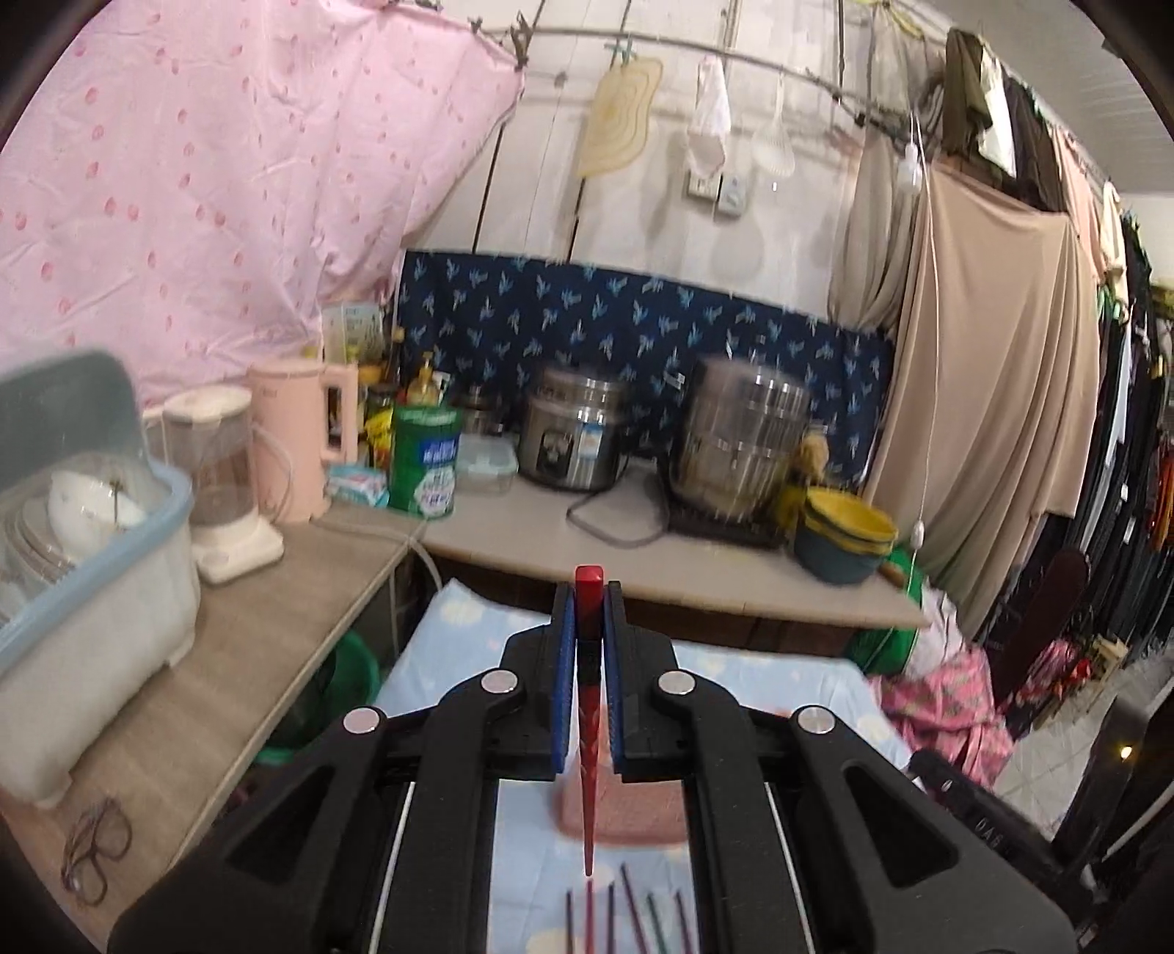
Shifting the pink kettle which way, right or left in the camera view, would widen the horizontal gap between it and the rice cooker?

left

Which way should the pink kettle slide to get closer to the centre of the photo, right or left?

right

Would a depth camera at this viewpoint give the pink kettle a lesser depth reading than the rice cooker?

yes

